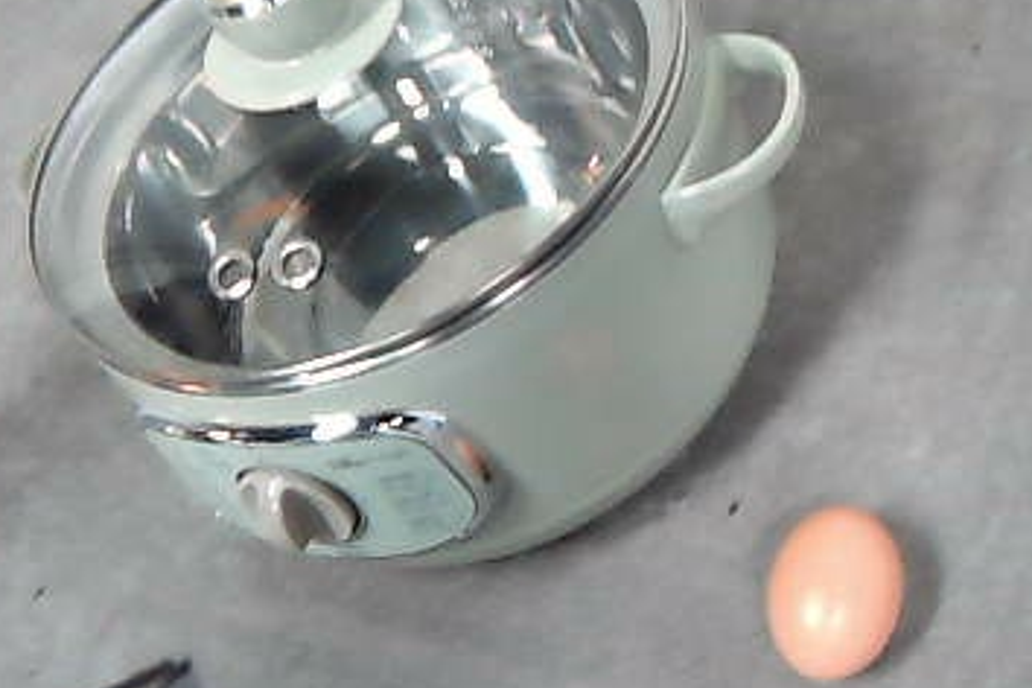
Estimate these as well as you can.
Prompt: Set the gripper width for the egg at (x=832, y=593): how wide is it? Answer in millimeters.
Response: 44 millimeters

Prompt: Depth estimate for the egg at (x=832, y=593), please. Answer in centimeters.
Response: 40.5 centimeters

